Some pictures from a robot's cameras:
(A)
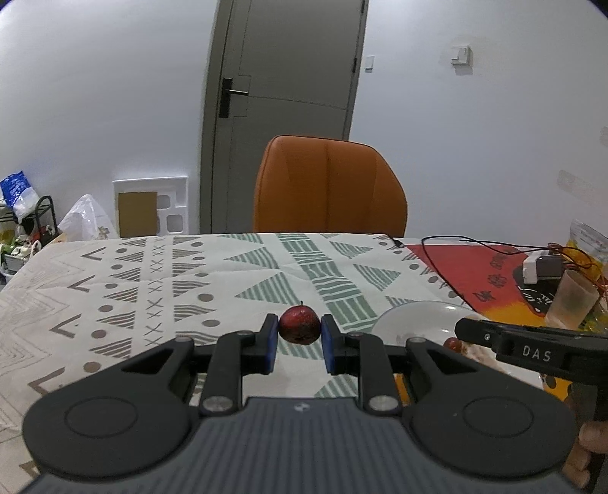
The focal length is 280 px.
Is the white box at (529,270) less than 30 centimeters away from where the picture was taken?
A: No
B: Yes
A
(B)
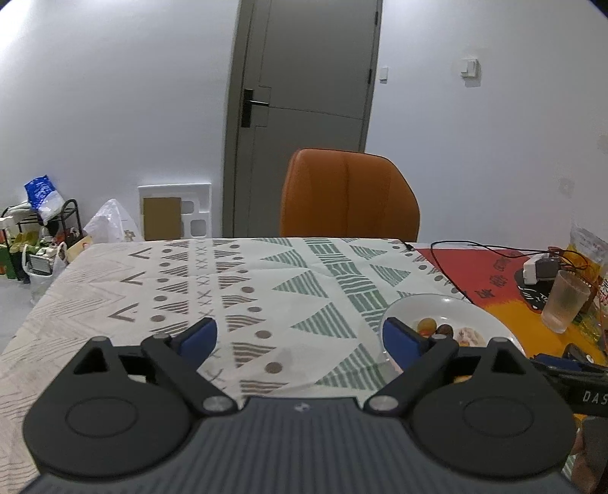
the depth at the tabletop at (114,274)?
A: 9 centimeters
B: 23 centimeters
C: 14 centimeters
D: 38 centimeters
D
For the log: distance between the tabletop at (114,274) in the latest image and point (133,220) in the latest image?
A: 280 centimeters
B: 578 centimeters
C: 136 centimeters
C
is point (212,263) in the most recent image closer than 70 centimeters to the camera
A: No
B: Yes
B
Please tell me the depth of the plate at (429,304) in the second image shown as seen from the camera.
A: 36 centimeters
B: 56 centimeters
A
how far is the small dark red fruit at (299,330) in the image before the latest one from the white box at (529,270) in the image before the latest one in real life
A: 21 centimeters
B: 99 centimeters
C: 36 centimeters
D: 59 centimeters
D
